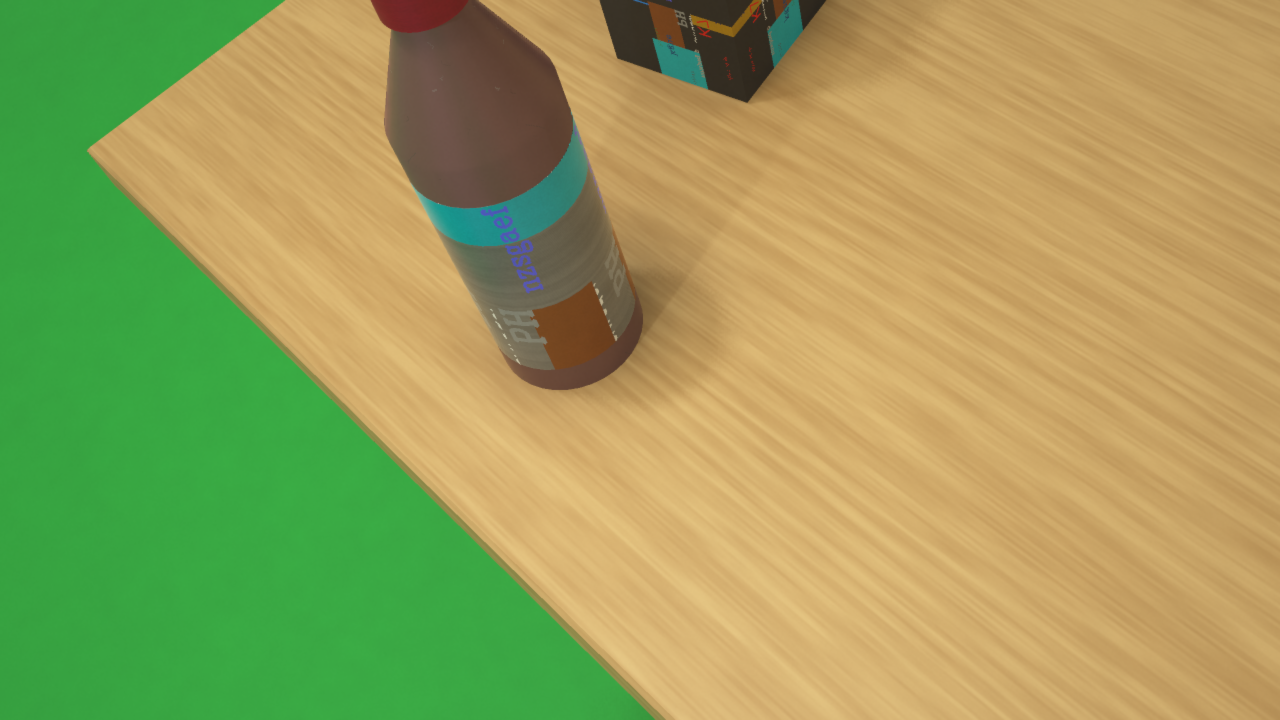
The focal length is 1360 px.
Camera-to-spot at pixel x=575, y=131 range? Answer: about 457mm
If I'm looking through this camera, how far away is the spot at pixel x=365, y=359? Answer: about 564mm
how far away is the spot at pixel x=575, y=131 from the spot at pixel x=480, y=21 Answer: about 58mm
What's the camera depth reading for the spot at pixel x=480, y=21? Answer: about 412mm
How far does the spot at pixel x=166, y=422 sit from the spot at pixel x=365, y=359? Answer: about 1332mm
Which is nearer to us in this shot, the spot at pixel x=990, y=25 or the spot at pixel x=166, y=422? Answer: the spot at pixel x=990, y=25
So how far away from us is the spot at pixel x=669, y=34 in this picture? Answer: about 591mm
